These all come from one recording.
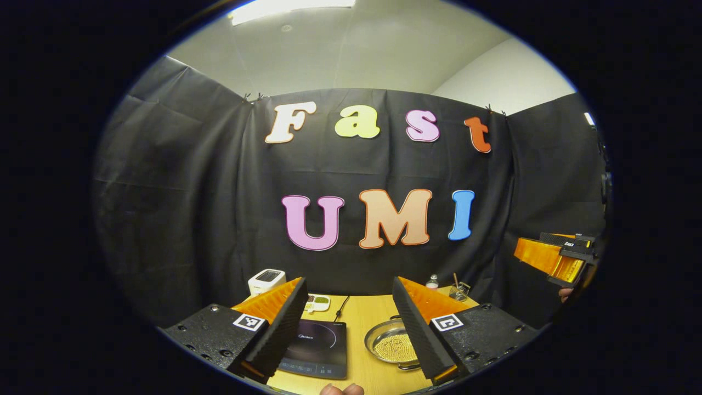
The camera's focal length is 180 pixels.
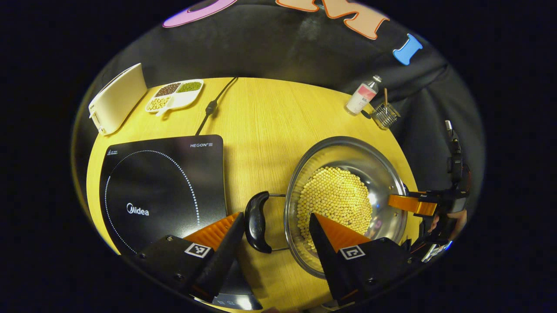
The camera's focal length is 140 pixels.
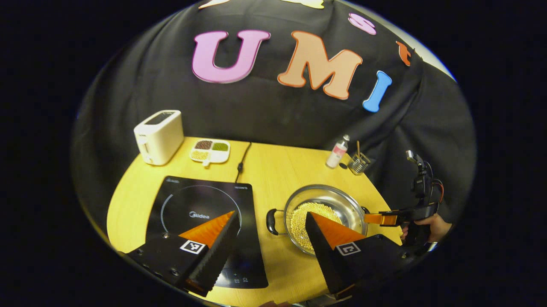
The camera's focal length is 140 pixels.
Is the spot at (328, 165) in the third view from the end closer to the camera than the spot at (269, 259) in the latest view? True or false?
False
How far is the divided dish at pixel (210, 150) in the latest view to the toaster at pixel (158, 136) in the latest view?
22.5 cm
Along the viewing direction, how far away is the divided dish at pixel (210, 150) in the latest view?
50.7 cm
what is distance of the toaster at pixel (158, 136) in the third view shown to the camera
32.1 cm
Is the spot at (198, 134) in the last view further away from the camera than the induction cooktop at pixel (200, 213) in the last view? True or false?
True
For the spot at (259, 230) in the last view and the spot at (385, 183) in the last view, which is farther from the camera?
The spot at (385, 183) in the last view
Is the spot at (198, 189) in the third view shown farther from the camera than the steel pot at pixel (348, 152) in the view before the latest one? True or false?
True
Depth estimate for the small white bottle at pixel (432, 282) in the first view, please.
65.4 cm
